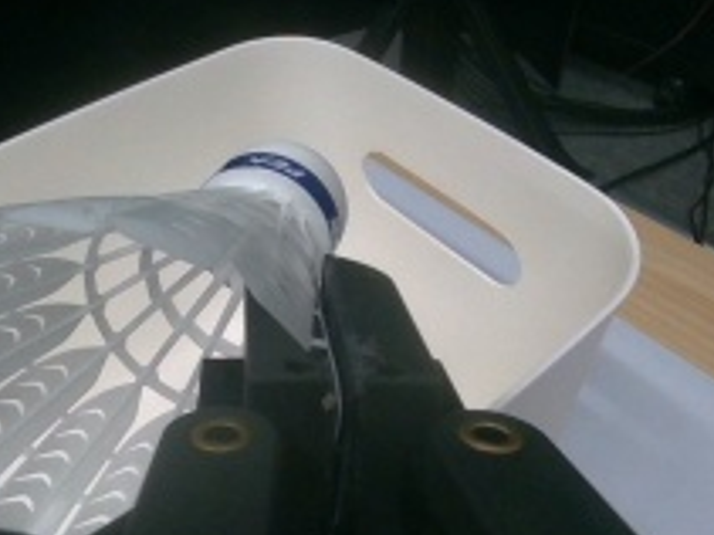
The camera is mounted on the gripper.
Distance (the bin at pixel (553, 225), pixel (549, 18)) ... 52.2 inches
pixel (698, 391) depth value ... 14.4 inches
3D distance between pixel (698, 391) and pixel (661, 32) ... 48.4 inches
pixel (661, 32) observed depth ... 56.3 inches
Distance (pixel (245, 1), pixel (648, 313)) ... 46.4 inches
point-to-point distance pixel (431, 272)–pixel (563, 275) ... 2.7 inches
